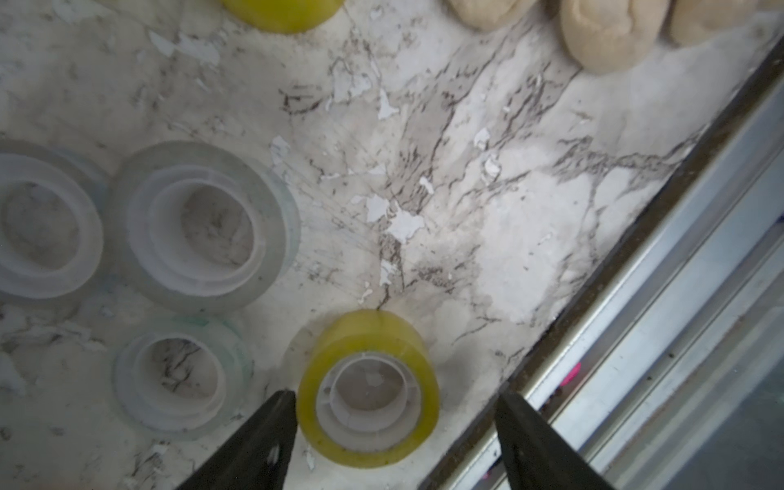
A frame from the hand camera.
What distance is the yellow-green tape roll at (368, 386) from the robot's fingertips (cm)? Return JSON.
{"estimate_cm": 1.6}
